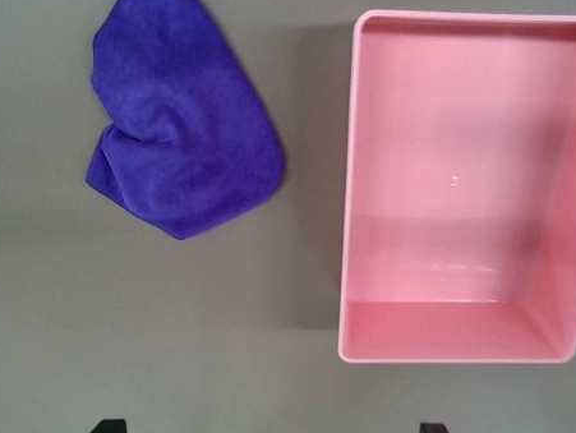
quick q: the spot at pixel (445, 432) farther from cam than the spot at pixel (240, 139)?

No

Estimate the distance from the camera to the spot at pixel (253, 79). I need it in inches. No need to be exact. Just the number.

19

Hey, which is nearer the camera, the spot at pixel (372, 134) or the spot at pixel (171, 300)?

spot at pixel (372, 134)

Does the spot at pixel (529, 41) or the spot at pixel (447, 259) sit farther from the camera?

spot at pixel (447, 259)

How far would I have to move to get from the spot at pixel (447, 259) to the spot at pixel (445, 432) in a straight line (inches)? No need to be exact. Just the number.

17

